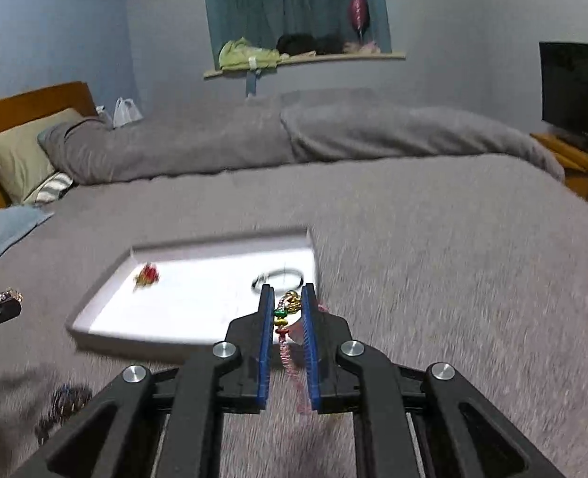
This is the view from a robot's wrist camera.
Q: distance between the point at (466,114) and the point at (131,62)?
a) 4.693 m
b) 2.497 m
b
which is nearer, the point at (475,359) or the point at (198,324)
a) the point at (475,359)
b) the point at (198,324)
a
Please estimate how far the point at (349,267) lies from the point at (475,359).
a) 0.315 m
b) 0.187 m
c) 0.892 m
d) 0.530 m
b
